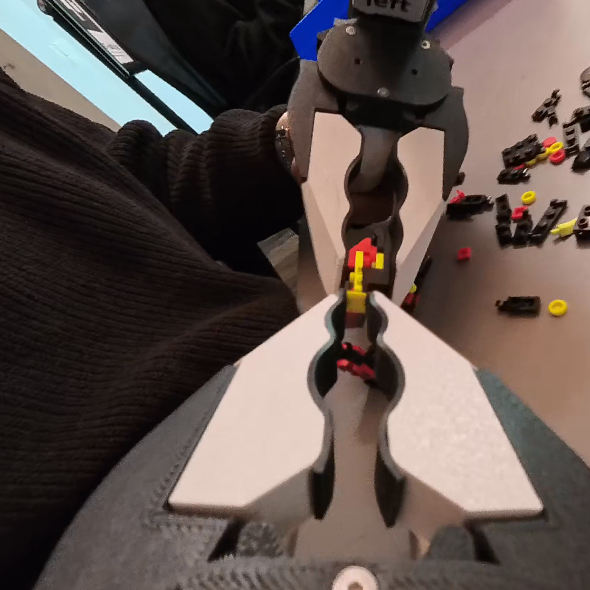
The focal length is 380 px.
(1) Find the distance between the spot at column 14, row 17 and the camera.
Solution: ~340.3 cm
(2) How far is the spot at column 466, row 268 from where the picture was taken?
Solution: ~22.9 cm
(3) Compare the depth of the spot at column 366, row 425 and the spot at column 288, row 355; which is closer to the camera?
Solution: the spot at column 288, row 355
(4) Estimate how far from the lens the spot at column 246, row 424 is.
Solution: ~7.9 cm
(5) Estimate the true distance between the spot at column 288, row 355 and the spot at column 366, row 425.
Solution: ~14.3 cm
(6) Is the spot at column 286, row 432 nearer to the camera than the spot at column 42, row 35, or the other way round?
Solution: the spot at column 286, row 432
(7) What's the length of the vector from the spot at column 246, row 424 to the spot at column 42, row 35?
Solution: ~439.0 cm
